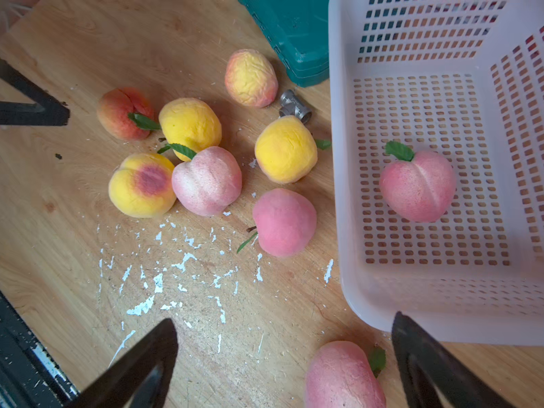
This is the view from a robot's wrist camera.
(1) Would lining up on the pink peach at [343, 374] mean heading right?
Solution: Yes.
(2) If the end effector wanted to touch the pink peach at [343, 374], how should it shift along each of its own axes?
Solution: 5.1 centimeters to the right / 13.7 centimeters down / 5.8 centimeters forward.
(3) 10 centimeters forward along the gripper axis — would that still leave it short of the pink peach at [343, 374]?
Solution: No.
